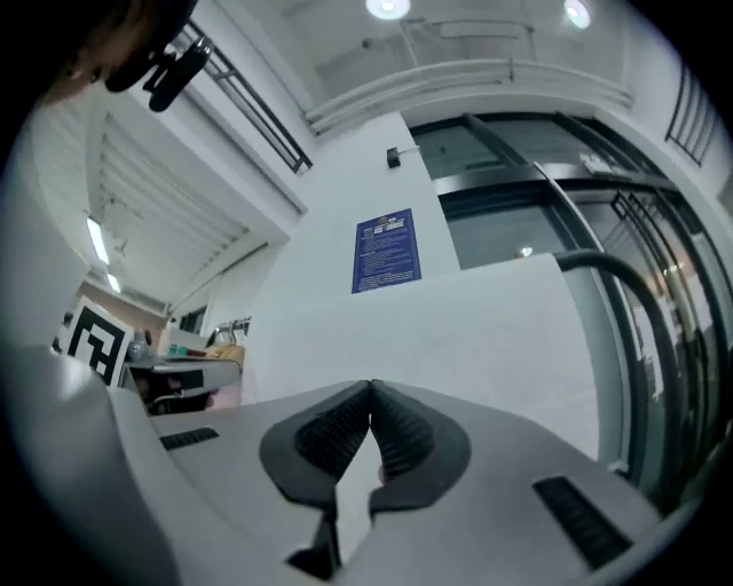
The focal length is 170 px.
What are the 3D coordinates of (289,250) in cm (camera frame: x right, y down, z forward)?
(-59.2, -33.0, 114.3)

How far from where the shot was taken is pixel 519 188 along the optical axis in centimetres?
92.6

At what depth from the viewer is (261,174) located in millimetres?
973

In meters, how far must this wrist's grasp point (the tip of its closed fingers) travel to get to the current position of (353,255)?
0.77

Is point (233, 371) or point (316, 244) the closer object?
point (233, 371)

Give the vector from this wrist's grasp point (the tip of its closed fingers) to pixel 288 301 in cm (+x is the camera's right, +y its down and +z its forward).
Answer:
(-47.0, -2.3, 81.8)

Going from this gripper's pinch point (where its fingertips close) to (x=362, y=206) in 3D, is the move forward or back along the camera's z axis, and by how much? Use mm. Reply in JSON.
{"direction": "forward", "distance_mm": 865}

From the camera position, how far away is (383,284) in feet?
2.28

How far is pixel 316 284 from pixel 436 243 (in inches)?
23.90

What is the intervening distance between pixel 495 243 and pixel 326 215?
1.17 metres

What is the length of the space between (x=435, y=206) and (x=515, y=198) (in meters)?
0.88

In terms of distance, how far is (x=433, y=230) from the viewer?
69.9cm

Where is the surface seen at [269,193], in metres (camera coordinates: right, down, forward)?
(-0.760, -0.759, 1.064)

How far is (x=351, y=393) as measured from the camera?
94 millimetres

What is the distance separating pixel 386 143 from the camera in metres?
1.28

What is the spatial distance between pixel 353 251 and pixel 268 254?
875 mm

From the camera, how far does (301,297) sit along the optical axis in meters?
0.89

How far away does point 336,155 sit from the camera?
1.64 meters

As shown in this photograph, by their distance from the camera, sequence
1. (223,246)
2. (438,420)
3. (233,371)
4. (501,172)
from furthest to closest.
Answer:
(223,246) > (501,172) > (233,371) > (438,420)

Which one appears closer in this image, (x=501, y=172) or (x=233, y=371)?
(x=233, y=371)

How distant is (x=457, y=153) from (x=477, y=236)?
134.9 cm

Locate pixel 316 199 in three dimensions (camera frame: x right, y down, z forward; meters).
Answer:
(-0.462, -0.803, 1.294)

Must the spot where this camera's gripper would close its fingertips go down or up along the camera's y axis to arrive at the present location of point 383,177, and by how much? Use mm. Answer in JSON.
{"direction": "up", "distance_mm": 844}

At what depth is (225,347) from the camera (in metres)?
0.34

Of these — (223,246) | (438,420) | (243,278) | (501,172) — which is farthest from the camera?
(223,246)

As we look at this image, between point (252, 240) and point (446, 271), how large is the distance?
1674 millimetres

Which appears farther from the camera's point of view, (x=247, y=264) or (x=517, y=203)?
(x=247, y=264)
